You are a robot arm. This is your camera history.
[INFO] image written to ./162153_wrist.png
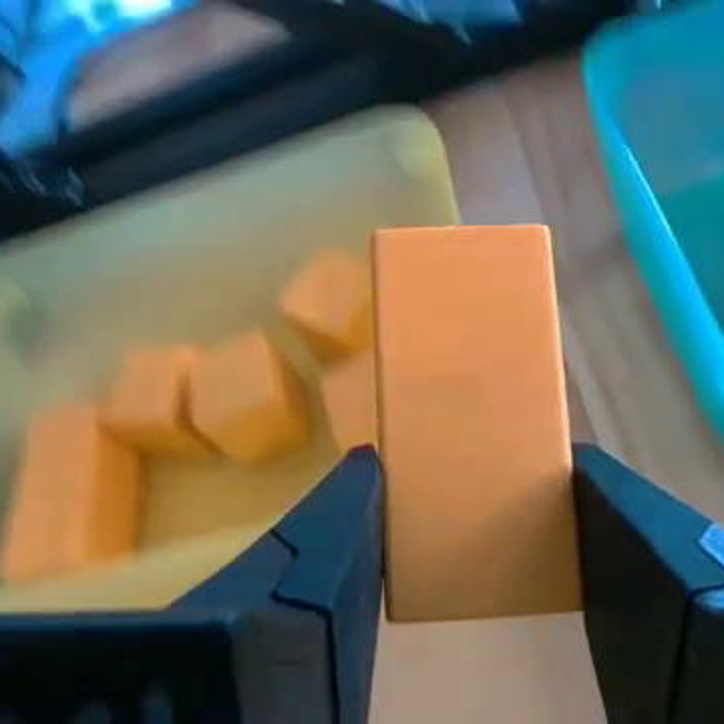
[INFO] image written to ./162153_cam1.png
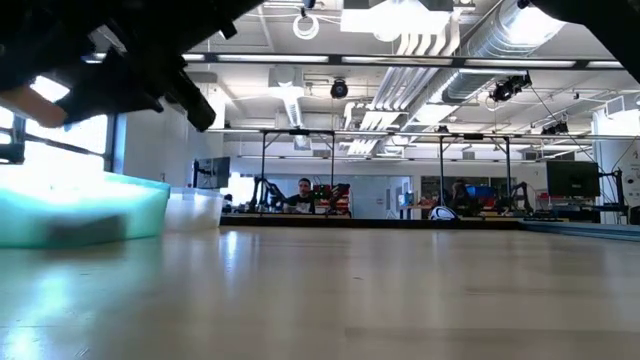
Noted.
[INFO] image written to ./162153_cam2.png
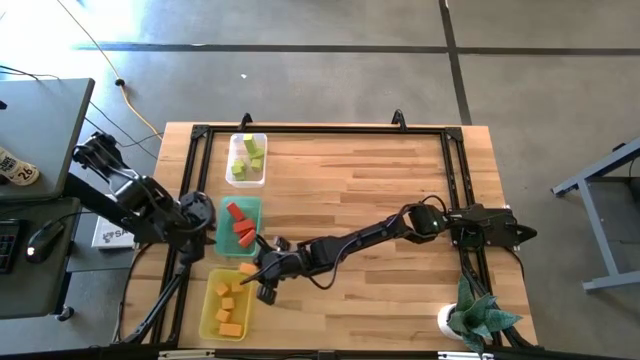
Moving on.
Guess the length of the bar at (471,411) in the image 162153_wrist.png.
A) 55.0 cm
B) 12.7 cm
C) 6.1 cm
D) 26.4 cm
C
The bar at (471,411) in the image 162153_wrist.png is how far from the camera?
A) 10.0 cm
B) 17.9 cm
A
